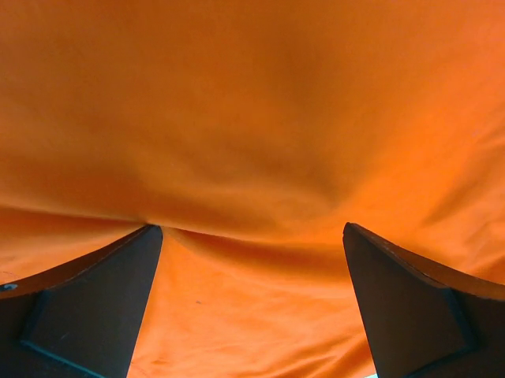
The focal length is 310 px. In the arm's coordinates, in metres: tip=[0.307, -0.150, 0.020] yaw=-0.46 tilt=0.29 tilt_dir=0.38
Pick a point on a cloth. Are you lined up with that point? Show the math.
Cloth: at (246, 126)
Spot straight below the gripper: (243, 223)
Offset right in the picture ≈ 0.002 m
Offset up in the picture ≈ 0.052 m
Picture right, in the arm's axes = (cos(yaw), sin(yaw)) = (cos(-0.46), sin(-0.46)) = (0.896, -0.444)
Picture up, in the arm's axes = (-sin(yaw), cos(yaw)) = (0.444, 0.896)
Move = offset right * picture right + offset up * picture up = 0.002 * (0.896, -0.444) + 0.052 * (0.444, 0.896) = (0.025, 0.046) m
New position = tip + move = (0.307, -0.150) + (0.025, 0.046) = (0.332, -0.104) m
Distance to move = sqrt(0.025^2 + 0.046^2) = 0.052 m
Lined up (within 0.02 m)? 0.052 >= 0.02, so no
